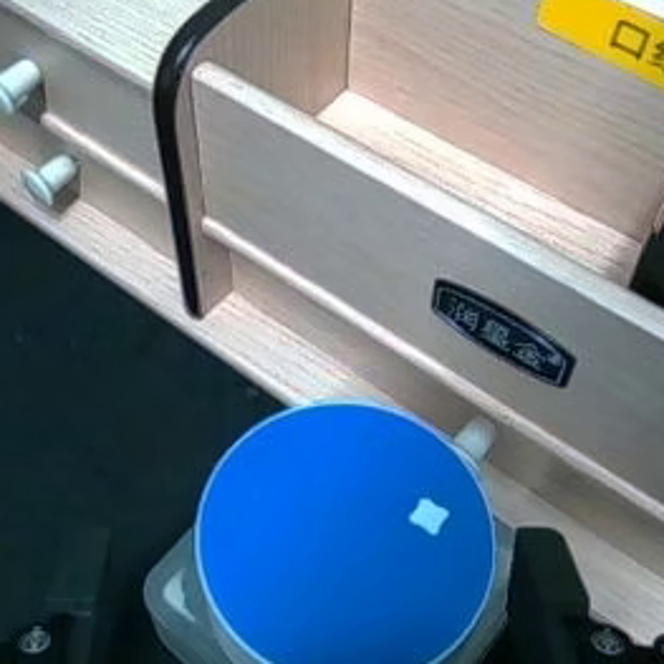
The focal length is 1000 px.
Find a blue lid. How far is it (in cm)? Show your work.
Location: (342, 533)
Edges: (195, 545), (493, 545)
Span in pixels = 493 − 195 = 298 px
Real span ≈ 5.2 cm
Distance from the camera = focal length × real span / span in pixels = 1000 × 5.2 / 298 = 17.4 cm
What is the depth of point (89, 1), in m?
0.231
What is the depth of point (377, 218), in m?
0.191
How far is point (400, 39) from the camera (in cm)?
23.8
